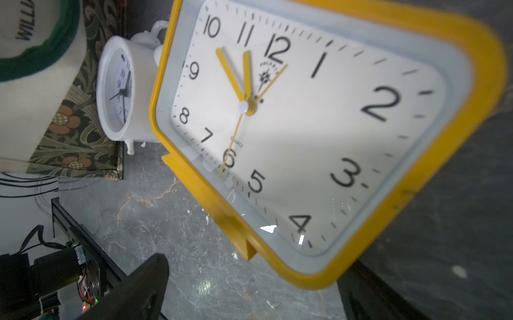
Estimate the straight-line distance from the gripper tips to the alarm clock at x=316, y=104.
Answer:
around 80 millimeters
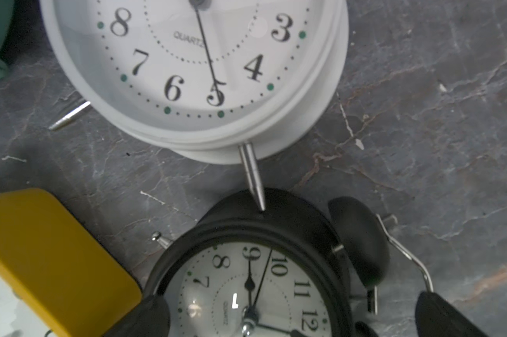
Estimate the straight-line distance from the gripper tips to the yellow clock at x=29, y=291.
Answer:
around 109 millimeters
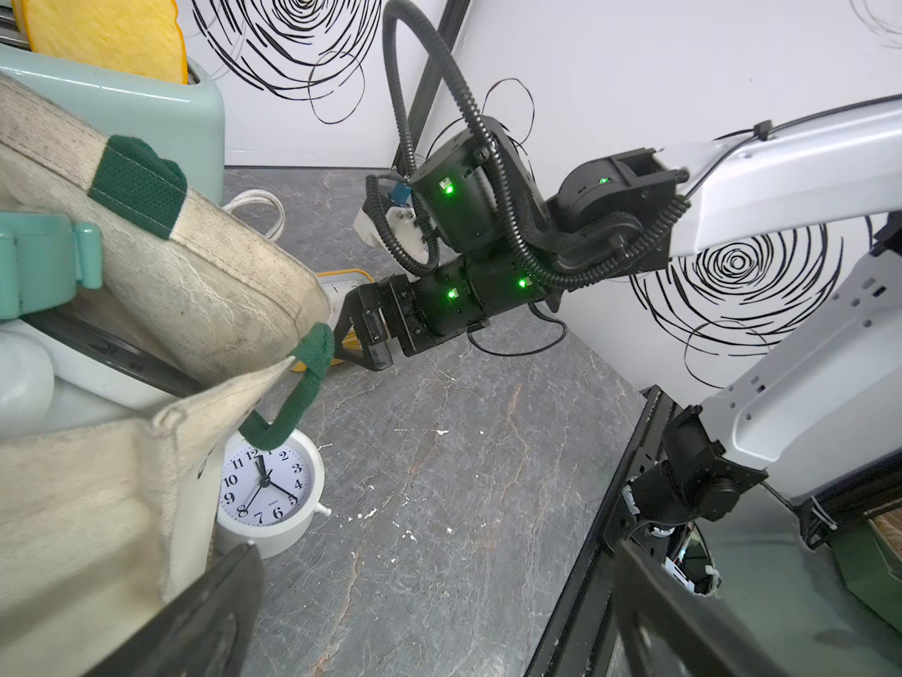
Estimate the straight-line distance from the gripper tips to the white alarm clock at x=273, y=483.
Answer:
around 241 millimeters
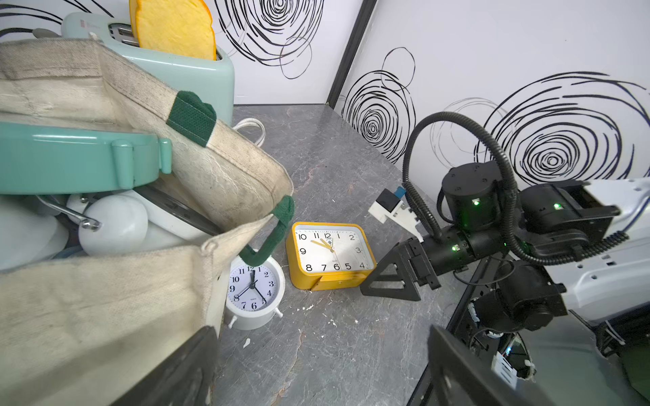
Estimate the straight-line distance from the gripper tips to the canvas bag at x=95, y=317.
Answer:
around 104 millimeters
